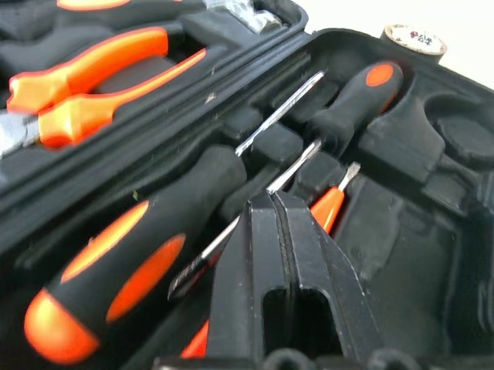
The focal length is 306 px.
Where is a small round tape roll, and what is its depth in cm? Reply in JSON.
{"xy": [414, 39], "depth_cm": 20.6}
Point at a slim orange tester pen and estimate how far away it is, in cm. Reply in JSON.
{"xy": [328, 207], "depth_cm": 11.4}
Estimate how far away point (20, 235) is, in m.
0.084
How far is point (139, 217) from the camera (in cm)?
9.1
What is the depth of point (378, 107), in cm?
15.4
